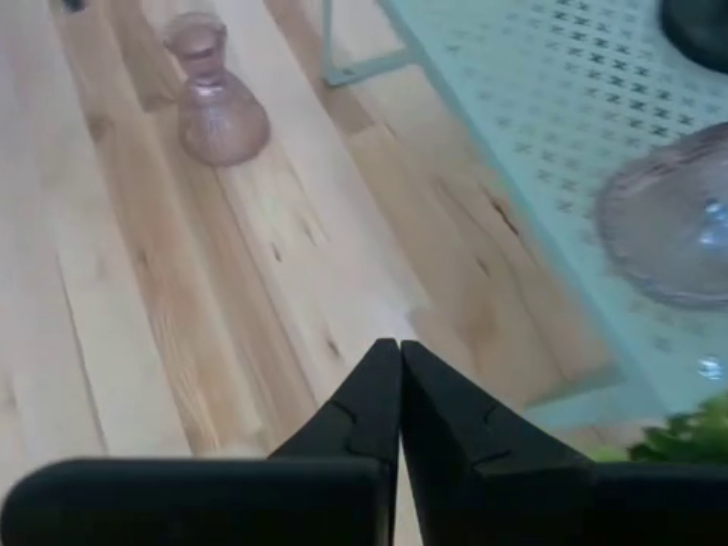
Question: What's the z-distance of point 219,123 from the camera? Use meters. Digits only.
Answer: 0.34

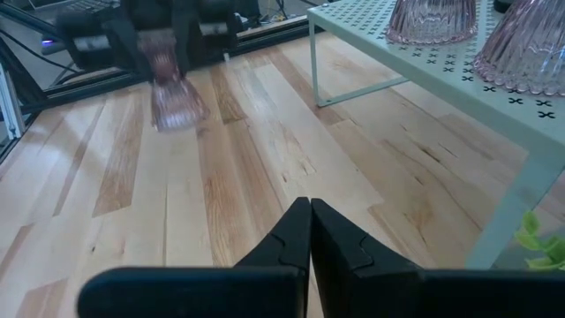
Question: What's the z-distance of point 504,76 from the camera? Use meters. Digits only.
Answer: 0.16

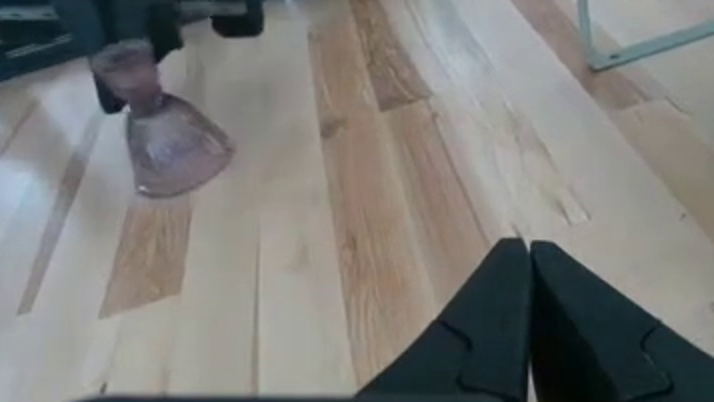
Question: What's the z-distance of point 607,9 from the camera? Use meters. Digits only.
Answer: 0.47

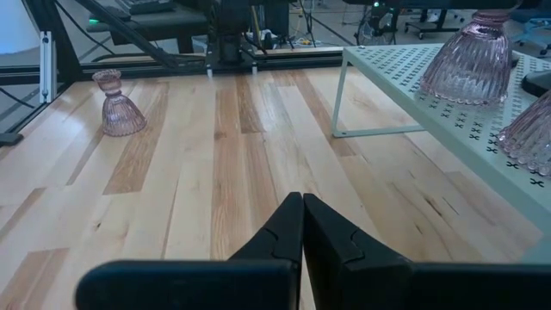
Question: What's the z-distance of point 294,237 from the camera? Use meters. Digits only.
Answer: 0.07

